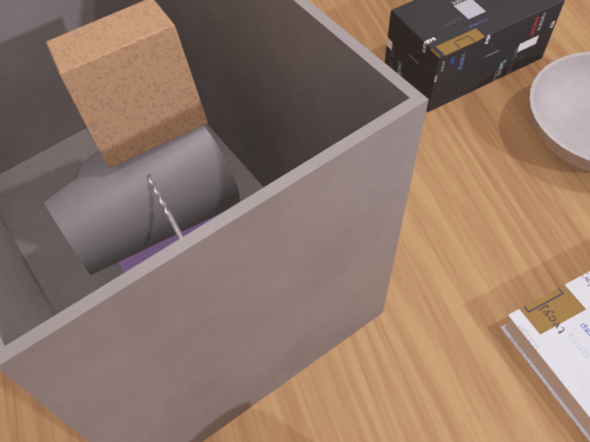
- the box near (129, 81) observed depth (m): 0.357
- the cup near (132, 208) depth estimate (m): 0.393
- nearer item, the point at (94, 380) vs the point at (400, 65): point at (94, 380)
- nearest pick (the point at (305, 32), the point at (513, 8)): point at (305, 32)
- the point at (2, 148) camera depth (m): 0.517
